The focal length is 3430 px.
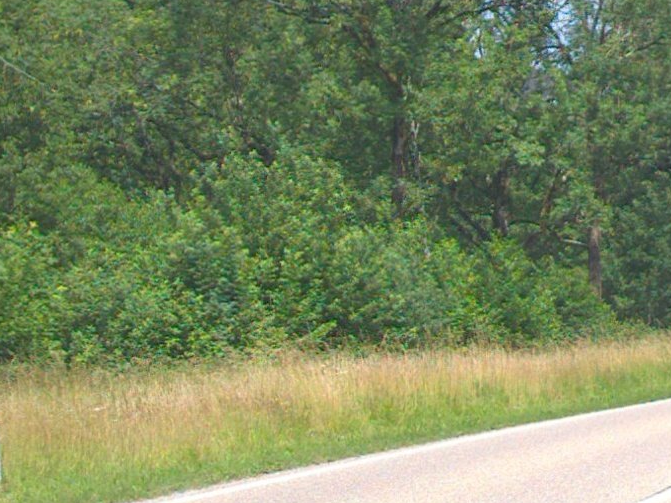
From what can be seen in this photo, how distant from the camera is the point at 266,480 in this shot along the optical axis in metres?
26.9

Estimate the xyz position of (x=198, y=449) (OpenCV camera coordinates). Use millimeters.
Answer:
(-1155, 1662, 29017)

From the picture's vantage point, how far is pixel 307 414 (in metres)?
32.0

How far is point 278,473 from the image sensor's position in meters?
27.9

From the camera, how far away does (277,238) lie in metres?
74.6

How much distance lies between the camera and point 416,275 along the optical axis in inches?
2938

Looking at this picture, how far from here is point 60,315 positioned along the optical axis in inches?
2470

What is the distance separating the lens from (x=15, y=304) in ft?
201

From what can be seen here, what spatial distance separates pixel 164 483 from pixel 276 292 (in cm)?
4469

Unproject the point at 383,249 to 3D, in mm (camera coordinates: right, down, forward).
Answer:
(1049, -51, 74282)

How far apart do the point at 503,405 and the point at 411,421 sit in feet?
15.6

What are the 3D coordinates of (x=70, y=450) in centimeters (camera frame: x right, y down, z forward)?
(-196, 147, 2549)

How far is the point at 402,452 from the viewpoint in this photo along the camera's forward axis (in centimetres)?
3162

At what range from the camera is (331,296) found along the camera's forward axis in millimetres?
74181
